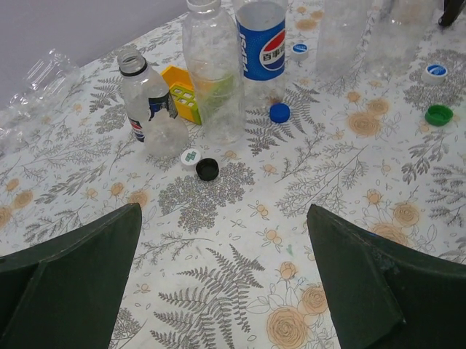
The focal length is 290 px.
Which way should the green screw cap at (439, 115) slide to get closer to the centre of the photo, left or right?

left

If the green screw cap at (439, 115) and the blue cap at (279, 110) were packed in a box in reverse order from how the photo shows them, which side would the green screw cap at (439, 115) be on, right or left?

left

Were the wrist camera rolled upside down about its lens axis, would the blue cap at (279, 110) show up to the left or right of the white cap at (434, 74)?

right

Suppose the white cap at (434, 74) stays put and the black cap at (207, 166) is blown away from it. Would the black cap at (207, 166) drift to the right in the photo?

no

